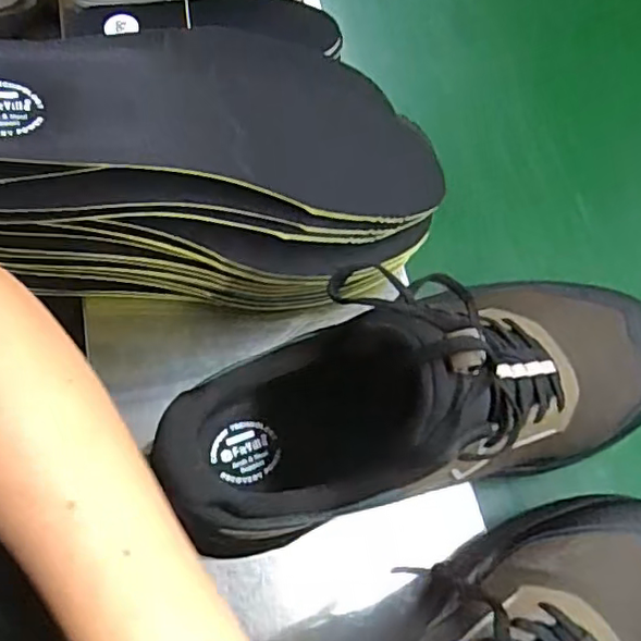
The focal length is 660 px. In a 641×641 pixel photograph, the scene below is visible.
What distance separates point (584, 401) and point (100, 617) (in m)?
0.292

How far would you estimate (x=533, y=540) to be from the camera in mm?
382

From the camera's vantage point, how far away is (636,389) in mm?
416

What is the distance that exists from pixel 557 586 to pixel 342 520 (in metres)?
0.175

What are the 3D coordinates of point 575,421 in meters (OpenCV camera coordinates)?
(0.126, 0.050, 0.388)

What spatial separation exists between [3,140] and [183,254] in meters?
0.124

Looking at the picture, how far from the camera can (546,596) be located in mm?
353

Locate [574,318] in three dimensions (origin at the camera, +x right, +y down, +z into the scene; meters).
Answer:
(0.140, -0.006, 0.426)

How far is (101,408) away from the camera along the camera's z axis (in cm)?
23.5

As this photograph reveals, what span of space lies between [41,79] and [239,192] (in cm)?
12.1

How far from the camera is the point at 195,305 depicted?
1.508 ft

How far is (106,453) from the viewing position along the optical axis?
0.220 m

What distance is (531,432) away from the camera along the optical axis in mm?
366

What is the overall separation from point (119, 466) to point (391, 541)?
311mm

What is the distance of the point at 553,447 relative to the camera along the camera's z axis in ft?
1.251

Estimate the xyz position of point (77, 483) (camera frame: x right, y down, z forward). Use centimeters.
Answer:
(-8.2, 5.2, 20.9)

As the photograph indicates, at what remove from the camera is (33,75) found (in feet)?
1.010

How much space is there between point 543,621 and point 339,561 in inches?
7.02
